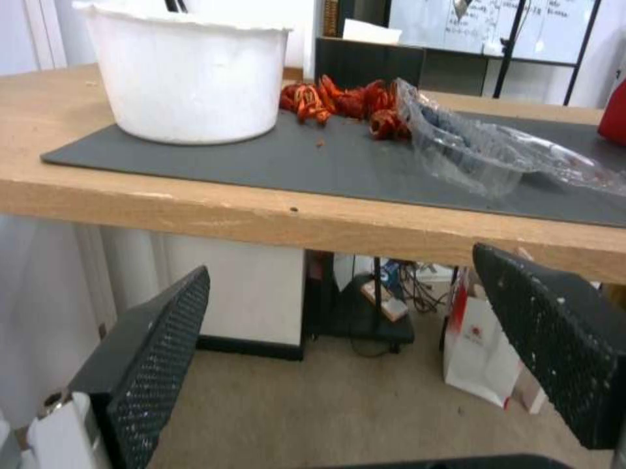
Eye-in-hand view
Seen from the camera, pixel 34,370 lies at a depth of 0.918 m.
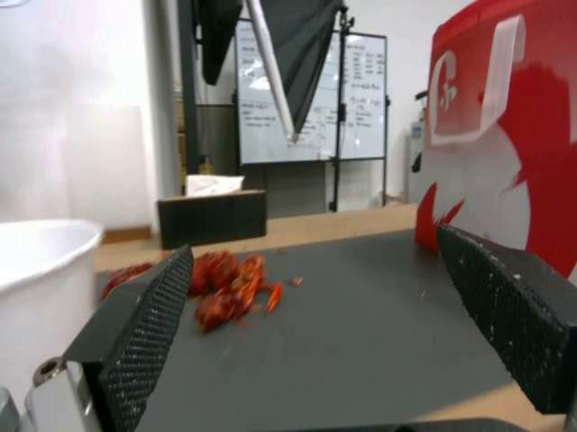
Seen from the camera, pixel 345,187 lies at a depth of 3.105 m.
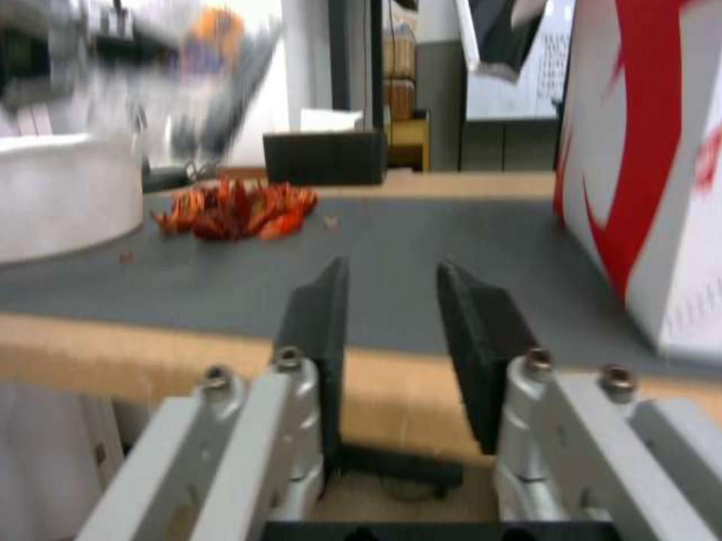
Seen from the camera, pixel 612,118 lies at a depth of 0.252 m.
